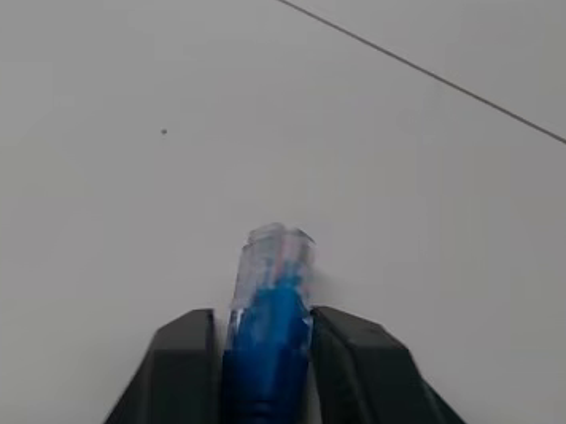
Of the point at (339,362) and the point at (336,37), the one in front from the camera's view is the point at (339,362).
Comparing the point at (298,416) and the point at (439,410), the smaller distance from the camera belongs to the point at (439,410).
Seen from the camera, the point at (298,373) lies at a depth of 0.088 m.
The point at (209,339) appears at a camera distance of 0.077 m.
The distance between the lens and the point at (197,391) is 0.066 m.
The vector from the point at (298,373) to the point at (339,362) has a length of 0.013 m.
